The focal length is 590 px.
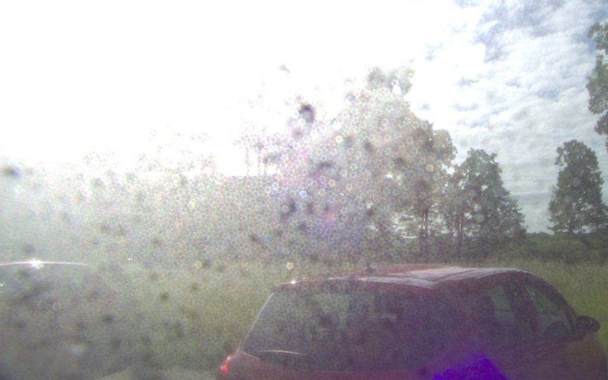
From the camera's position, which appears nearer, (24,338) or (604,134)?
(24,338)

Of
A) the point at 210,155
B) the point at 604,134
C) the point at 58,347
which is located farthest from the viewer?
the point at 210,155

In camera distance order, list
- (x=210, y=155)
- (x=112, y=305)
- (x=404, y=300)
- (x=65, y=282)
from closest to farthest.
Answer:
1. (x=404, y=300)
2. (x=112, y=305)
3. (x=65, y=282)
4. (x=210, y=155)

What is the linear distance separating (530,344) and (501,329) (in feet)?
1.32

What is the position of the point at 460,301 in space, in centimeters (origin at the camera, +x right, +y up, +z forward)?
(79, -54, 288)

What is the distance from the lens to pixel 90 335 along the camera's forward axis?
9.48 meters

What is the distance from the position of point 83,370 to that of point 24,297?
4.67 ft

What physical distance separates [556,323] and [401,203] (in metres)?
48.4

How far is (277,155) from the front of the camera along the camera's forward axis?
5698cm

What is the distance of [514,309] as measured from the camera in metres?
3.49

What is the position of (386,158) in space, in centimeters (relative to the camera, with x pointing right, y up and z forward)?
(857, 304, 6004)

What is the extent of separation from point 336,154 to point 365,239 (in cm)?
869

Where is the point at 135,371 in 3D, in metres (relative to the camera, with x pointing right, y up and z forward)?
(-2.30, -2.39, 8.20)

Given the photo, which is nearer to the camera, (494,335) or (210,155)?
(494,335)

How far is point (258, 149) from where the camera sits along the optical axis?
5687 cm

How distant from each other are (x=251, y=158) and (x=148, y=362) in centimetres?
4863

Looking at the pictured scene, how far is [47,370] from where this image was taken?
838cm

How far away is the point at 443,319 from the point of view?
2.83 metres

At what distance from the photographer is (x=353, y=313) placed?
4.34 meters

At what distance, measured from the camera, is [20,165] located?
83040 mm

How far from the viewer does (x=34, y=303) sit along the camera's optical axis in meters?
8.82

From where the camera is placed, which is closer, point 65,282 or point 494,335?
point 494,335

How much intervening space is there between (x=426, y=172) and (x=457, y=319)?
51468mm
